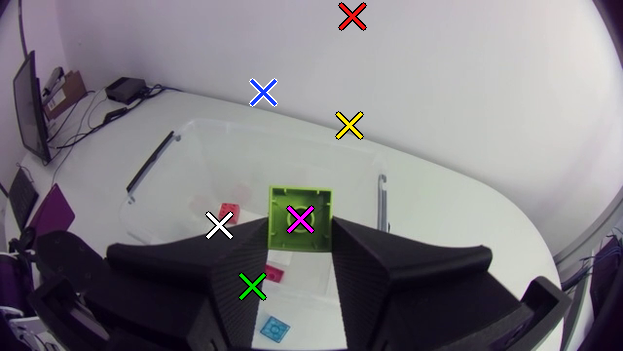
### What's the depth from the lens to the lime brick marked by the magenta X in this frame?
About 10.2 cm.

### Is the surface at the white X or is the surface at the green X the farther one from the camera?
The surface at the white X is deeper.

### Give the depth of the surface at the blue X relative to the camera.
About 59.5 cm.

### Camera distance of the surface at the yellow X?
Depth: 56.8 cm.

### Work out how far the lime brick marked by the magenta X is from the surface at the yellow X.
Roughly 49.9 cm in a straight line.

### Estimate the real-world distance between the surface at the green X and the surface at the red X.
Looks like 47.7 cm.

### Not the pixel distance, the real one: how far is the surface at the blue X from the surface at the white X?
roughly 38.7 cm

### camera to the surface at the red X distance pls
Roughly 37.5 cm.

